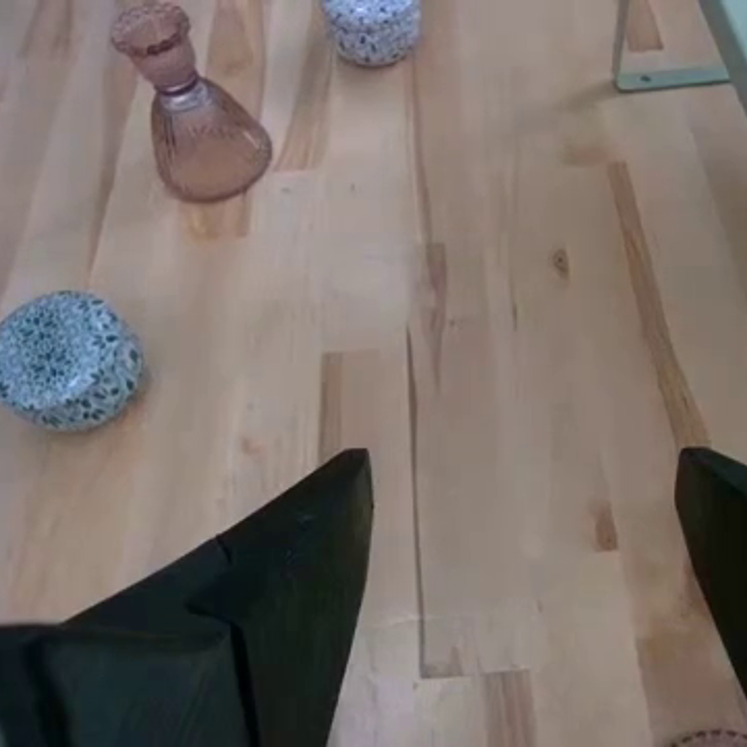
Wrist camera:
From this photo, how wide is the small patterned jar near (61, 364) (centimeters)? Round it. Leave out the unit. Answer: 7
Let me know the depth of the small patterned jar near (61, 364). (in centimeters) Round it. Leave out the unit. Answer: 30
